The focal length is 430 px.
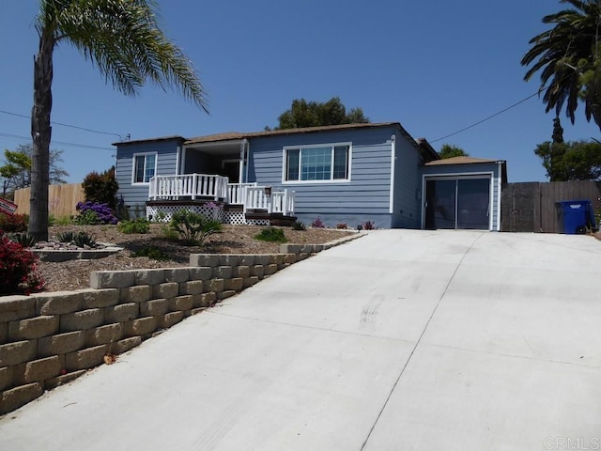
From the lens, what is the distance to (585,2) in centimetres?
2022

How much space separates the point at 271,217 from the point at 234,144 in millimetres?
5001

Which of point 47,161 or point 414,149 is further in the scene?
point 414,149

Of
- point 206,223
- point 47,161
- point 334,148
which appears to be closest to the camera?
point 47,161

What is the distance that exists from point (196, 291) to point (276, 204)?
821 centimetres

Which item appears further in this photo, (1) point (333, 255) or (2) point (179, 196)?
(2) point (179, 196)

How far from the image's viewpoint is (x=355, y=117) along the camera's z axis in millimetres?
32062

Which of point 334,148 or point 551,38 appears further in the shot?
point 551,38

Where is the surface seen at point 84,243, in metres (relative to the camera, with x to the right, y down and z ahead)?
(-3.24, 0.28, 6.51)

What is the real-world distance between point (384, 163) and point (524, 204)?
19.8 feet

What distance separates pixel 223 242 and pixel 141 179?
39.6 ft

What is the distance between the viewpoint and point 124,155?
63.1 ft

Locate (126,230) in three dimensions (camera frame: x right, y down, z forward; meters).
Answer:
(-3.46, 0.10, 8.60)

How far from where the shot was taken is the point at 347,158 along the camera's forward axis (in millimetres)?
15117

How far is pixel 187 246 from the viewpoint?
752 centimetres

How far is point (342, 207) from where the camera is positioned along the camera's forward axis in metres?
15.1

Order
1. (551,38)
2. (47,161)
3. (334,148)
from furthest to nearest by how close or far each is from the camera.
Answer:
(551,38) → (334,148) → (47,161)

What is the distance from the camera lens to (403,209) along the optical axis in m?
15.6

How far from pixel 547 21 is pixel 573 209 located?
40.5 ft

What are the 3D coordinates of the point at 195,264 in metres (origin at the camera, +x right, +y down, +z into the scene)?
(-1.44, 0.54, 5.95)

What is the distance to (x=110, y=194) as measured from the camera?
18.4 metres

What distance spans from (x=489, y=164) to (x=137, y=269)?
14.2m

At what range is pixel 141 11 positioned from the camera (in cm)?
687
